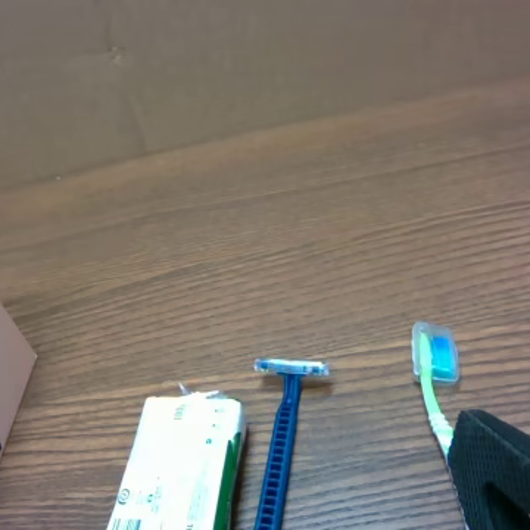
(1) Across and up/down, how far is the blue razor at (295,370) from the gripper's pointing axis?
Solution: right 4.6 centimeters, down 10.5 centimeters
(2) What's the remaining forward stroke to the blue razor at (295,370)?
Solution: approximately 16.1 centimeters
